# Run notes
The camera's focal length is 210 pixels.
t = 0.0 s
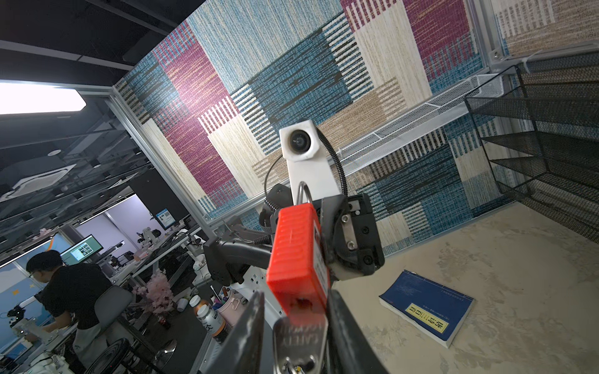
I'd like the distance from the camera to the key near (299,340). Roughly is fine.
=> 8 cm
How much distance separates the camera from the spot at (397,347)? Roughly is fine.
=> 51 cm
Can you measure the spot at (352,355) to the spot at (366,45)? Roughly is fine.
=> 70 cm
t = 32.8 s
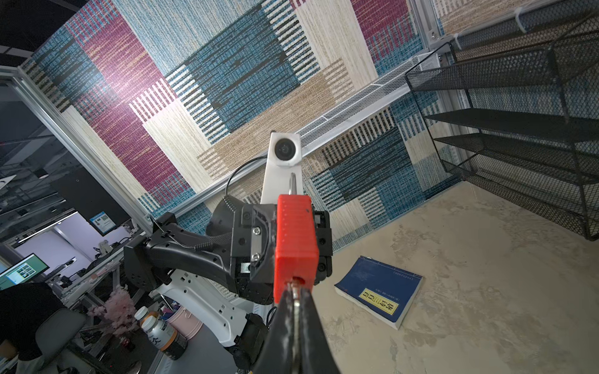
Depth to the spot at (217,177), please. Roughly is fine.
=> 70 cm
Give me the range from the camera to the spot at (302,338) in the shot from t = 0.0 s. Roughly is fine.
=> 8 cm
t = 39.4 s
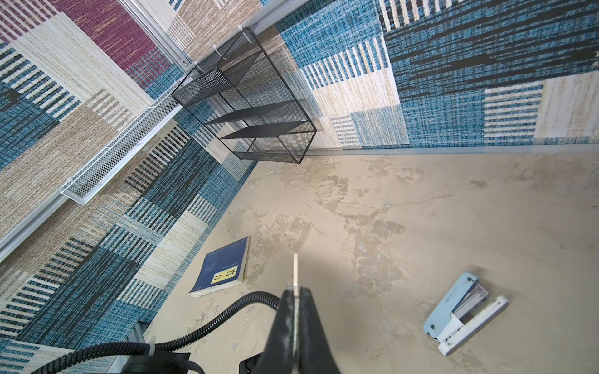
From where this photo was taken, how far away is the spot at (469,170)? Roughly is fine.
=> 41 cm
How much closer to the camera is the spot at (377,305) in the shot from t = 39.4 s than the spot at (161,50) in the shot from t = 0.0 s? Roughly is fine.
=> 26 cm
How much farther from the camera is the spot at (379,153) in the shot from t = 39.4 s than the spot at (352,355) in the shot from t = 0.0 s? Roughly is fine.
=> 51 cm
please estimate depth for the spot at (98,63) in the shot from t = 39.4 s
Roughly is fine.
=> 59 cm
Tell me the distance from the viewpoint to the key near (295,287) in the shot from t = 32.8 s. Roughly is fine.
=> 9 cm
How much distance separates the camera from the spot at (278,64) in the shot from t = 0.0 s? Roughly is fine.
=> 63 cm
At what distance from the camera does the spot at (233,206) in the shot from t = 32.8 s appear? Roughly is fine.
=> 29 cm
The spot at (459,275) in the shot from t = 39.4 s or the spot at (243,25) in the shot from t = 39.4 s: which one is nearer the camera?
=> the spot at (459,275) in the shot from t = 39.4 s
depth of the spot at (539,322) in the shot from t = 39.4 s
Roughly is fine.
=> 26 cm
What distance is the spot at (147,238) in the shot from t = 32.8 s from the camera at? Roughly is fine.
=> 38 cm
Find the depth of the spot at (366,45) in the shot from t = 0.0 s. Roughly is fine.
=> 60 cm
